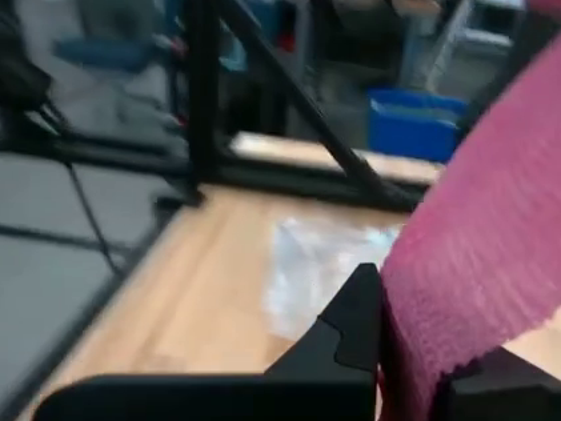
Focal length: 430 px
Query: What's the distance to the spot at x=420, y=24 from the camera position (feet)?
Result: 7.1
Query: What's the distance to the spot at x=73, y=277 from the camera position (feet)?
Result: 5.3
Query: What's the distance to the spot at x=217, y=277 from the camera position (feet)?
Result: 1.4
Query: What's the distance to the spot at x=247, y=191 from the camera position (feet)?
Result: 1.9
Query: What's the distance to the spot at x=137, y=287 from the camera position (feet)?
Result: 1.3
Query: What's the distance to the spot at x=379, y=93 from the camera position (feet)?
Result: 6.7
